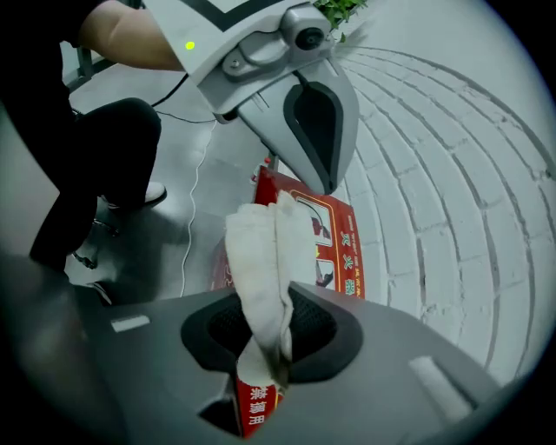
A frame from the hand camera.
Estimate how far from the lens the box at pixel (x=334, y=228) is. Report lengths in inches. 7.4 inches.
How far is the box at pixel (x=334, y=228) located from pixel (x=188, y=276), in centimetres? Around 63.2 centimetres.
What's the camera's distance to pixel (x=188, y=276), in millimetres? That's 500 millimetres.
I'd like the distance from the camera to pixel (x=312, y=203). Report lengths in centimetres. Its depth is about 18.5 centimetres.
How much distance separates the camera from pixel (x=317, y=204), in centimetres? The depth is 19.0 centimetres.
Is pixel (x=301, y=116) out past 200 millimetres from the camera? no
